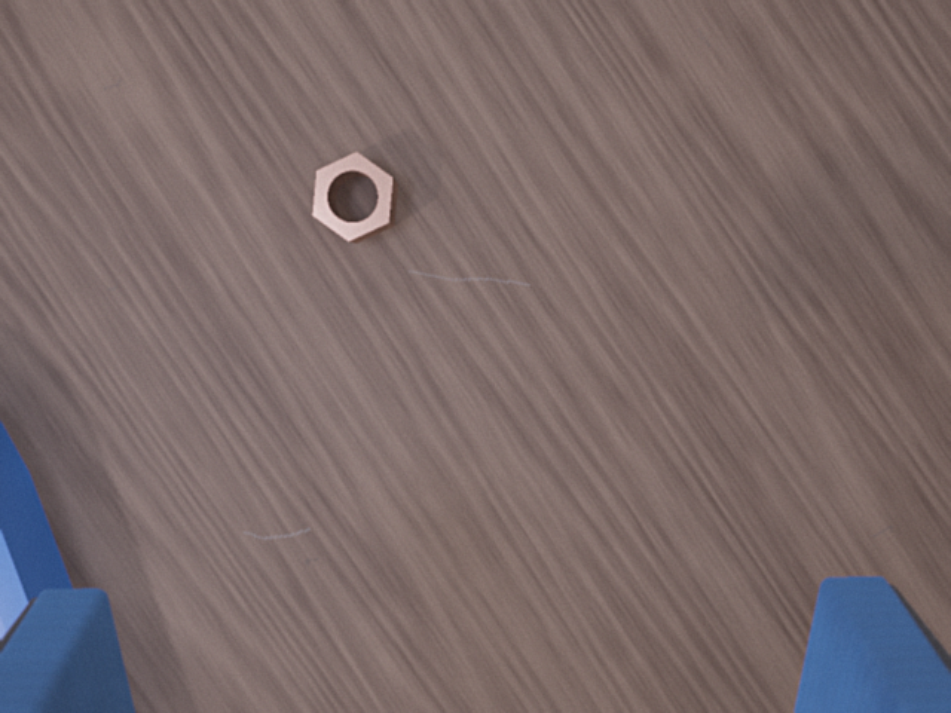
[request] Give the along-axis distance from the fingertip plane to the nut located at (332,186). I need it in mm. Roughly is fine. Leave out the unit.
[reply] 97
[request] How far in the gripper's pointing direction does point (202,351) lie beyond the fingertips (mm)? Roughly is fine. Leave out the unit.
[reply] 92
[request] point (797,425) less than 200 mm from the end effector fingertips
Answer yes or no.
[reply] yes
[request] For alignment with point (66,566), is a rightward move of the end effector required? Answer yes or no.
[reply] no
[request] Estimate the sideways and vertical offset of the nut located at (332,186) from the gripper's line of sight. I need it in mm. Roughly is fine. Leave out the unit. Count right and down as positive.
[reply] -28, -37
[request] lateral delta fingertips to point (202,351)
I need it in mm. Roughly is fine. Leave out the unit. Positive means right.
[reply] -58
